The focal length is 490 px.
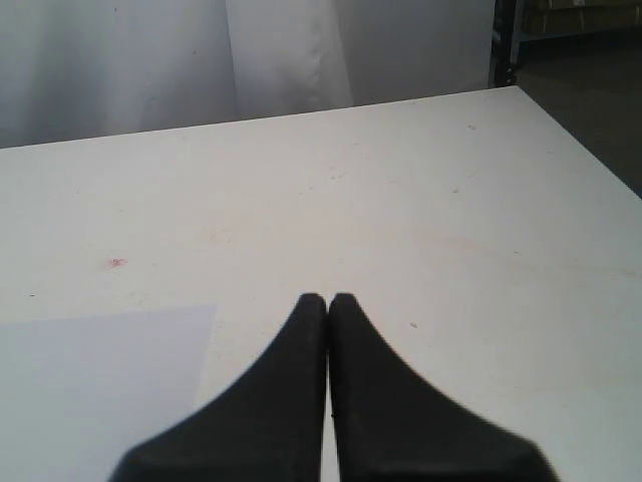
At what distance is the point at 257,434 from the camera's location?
0.060 metres

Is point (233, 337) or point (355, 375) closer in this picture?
point (355, 375)

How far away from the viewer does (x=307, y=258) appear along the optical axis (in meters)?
0.421

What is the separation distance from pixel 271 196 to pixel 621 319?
0.319 meters

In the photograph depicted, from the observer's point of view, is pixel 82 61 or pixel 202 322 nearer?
pixel 202 322

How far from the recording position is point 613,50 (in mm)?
2665

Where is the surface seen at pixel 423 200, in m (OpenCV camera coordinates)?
(0.101, -0.018, 0.478)

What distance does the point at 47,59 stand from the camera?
0.665 meters

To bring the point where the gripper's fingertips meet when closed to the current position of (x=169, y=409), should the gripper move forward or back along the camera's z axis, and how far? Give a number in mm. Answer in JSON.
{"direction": "forward", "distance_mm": 191}

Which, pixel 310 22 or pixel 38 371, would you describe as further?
pixel 310 22

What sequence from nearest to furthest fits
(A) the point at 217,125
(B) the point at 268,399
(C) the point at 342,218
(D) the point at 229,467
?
1. (D) the point at 229,467
2. (B) the point at 268,399
3. (C) the point at 342,218
4. (A) the point at 217,125

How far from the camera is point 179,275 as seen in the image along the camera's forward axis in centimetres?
41.6

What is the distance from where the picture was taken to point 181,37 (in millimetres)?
667

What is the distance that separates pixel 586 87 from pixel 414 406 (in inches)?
103.24

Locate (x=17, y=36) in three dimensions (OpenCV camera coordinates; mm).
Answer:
(-391, -236, 645)

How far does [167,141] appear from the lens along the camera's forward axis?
0.634 meters

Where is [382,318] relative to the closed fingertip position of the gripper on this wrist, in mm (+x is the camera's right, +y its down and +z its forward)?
(44, 38, 238)

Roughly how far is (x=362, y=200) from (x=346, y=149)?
112 millimetres

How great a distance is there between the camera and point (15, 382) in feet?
1.110

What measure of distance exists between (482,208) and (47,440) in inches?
14.98

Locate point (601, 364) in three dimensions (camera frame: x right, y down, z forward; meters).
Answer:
(0.177, 0.091, 0.314)

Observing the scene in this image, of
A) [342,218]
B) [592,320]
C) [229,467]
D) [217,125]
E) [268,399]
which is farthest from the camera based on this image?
[217,125]

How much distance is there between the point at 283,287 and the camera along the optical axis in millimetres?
393

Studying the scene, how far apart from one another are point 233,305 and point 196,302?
1.19 inches

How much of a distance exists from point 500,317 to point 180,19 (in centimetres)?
54.7

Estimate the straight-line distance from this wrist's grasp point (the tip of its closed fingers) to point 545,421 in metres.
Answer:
0.224

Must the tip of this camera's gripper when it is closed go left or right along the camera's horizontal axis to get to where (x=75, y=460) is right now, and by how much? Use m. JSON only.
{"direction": "left", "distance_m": 0.143}
